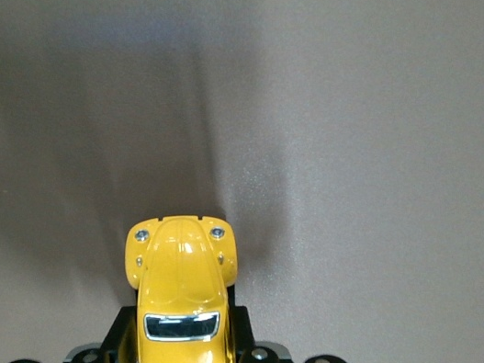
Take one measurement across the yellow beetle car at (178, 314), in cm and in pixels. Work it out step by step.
Physical size ~ 3.3 cm
Edges: (137, 314), (228, 314)
Apparent size = 228 - 137 = 91 px
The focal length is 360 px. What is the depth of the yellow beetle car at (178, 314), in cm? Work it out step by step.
Depth = focal length * physical size / apparent size = 360 * 3.3 / 91 = 13.1 cm
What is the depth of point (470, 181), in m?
0.155
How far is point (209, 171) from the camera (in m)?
0.152
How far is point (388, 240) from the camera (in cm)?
16.0
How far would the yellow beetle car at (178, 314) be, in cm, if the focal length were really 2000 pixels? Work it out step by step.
Depth = focal length * physical size / apparent size = 2000 * 3.3 / 91 = 72.5 cm
